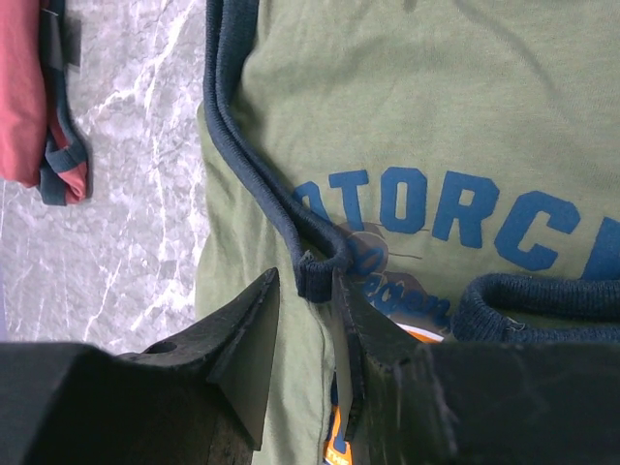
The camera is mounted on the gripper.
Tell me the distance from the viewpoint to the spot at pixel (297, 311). Maybe 7.5 inches.
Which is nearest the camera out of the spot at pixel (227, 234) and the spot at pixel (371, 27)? The spot at pixel (371, 27) is closer to the camera.
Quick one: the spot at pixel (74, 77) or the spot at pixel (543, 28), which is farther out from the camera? The spot at pixel (74, 77) is the more distant one.
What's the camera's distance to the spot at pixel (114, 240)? Depth: 11.9 inches.
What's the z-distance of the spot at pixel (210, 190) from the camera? Somewhere near 8.3 inches.
